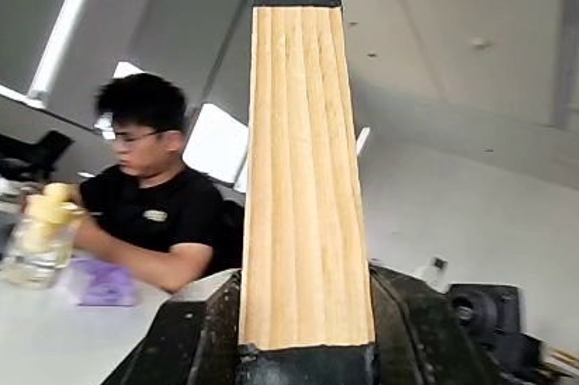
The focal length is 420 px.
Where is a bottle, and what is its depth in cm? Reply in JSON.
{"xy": [37, 253], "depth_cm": 74.5}
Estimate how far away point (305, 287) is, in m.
0.093
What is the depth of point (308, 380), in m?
0.083
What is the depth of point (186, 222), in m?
1.135
